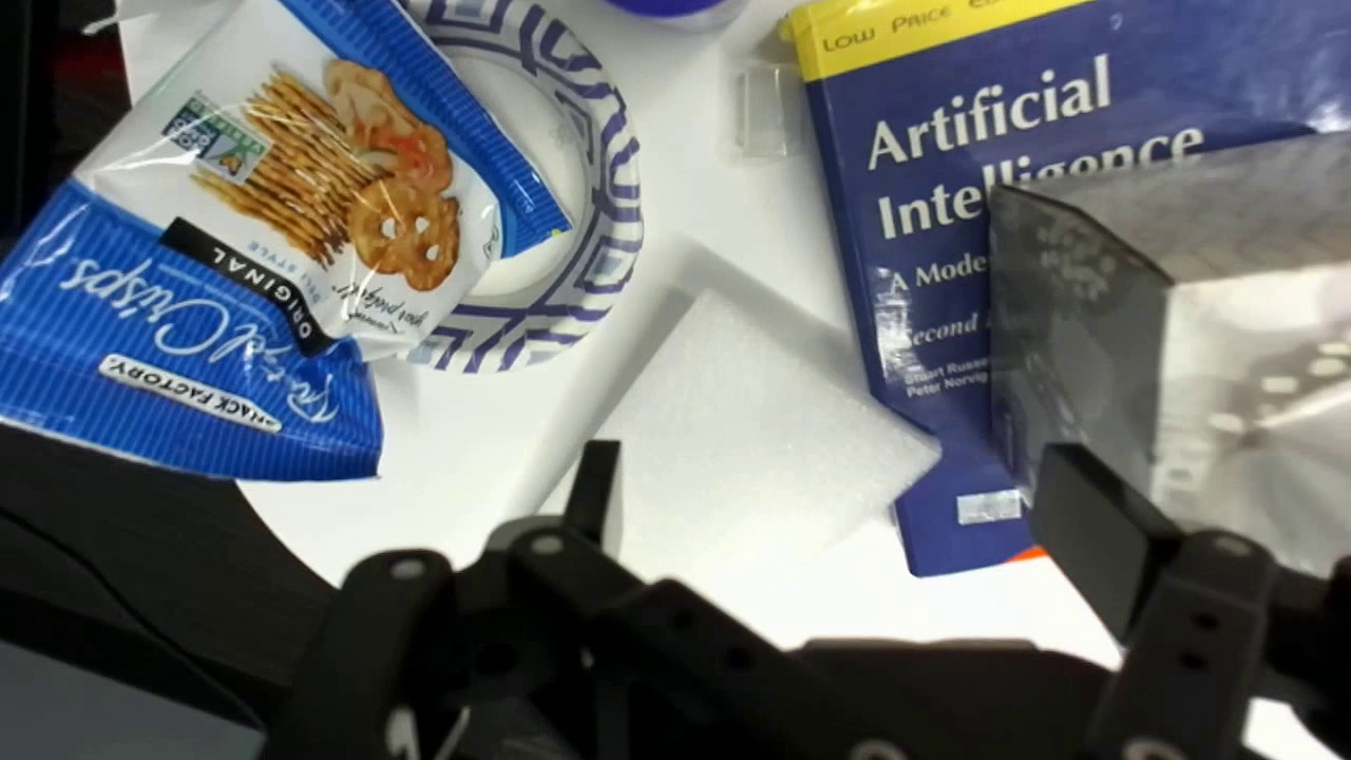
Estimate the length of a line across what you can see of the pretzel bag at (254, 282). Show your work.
True size ≈ 17.7 cm
Edges: (118, 453), (438, 52)
Size in the image = sqrt((438 - 118)^2 + (453 - 52)^2) = 513 px
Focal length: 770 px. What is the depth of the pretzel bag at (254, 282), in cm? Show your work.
Distance from the camera = focal length * true size / size in the image = 770 * 17.7 / 513 = 26.6 cm
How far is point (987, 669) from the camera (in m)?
0.092
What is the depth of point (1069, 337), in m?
0.212
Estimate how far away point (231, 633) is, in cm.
160.6
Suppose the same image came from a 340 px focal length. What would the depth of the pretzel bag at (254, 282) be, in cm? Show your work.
Distance from the camera = focal length * true size / size in the image = 340 * 17.7 / 513 = 11.7 cm
